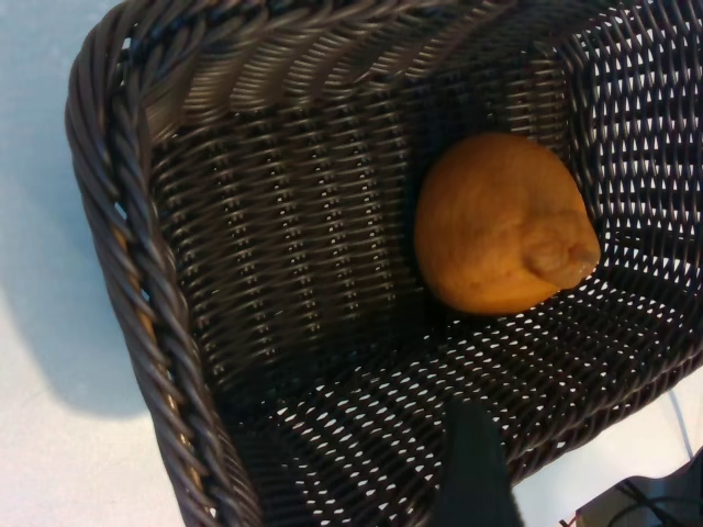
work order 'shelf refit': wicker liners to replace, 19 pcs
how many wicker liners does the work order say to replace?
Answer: it says to replace 19 pcs.
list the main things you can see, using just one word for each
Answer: basket, fruit
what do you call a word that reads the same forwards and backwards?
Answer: it's called a palindrome.
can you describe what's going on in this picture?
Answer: a dark brown woven basket sits on a pale surface, seen from above at an angle. inside it is a single round orange fruit with a bump at one end, resting toward the right side. a dark, blurry shape pokes in at the bottom edge, probably part of the gripper.
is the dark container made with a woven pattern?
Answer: yes, it's woven
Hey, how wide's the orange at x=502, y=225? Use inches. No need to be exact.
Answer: 2 inches
